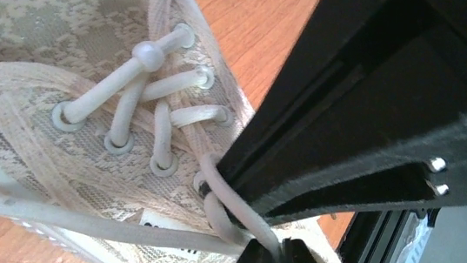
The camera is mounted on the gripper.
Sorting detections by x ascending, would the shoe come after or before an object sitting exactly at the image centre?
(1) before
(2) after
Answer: (1) before
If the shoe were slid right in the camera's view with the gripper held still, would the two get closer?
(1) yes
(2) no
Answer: (1) yes
